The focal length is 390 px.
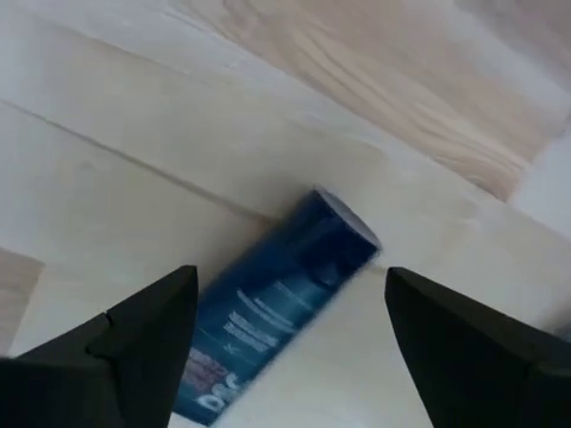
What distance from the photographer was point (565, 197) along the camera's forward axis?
0.545 feet

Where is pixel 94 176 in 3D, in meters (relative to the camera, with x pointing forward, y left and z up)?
(0.115, 0.059, 0.012)

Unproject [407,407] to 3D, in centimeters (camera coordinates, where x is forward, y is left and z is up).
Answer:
(18.3, -5.7, -9.1)

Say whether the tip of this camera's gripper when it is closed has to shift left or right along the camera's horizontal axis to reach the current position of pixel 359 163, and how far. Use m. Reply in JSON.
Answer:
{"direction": "right", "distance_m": 0.024}

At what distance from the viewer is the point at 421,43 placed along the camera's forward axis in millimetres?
128

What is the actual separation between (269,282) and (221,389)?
0.142ft

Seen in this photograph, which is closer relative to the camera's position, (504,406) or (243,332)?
(504,406)

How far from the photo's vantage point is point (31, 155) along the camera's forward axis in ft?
0.357

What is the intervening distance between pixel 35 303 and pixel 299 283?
8.9 cm

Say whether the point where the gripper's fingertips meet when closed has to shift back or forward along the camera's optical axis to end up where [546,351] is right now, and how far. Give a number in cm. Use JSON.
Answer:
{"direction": "back", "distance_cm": 4.6}

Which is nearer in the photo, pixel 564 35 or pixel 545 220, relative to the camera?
pixel 564 35

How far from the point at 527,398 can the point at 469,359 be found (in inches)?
0.51

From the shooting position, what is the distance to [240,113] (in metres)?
0.121

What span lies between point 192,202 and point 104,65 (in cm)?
4.8

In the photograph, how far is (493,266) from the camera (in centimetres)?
16.8

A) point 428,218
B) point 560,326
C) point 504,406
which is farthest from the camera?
point 560,326

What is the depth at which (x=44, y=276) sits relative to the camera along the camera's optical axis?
0.121m

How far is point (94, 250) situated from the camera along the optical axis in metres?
0.122

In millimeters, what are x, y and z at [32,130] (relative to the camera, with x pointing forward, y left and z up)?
(107, 74, 25)

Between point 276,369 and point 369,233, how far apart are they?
7.0 centimetres

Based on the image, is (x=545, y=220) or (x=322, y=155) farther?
(x=545, y=220)

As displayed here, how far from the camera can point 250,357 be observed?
127mm

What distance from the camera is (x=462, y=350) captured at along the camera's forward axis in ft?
0.246

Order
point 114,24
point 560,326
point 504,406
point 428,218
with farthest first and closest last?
point 560,326
point 428,218
point 114,24
point 504,406

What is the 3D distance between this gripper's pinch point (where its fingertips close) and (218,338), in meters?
0.035

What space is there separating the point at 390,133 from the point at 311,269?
2.19 inches

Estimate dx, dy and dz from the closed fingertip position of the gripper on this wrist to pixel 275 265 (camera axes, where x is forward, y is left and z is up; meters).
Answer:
(0.010, 0.005, 0.003)
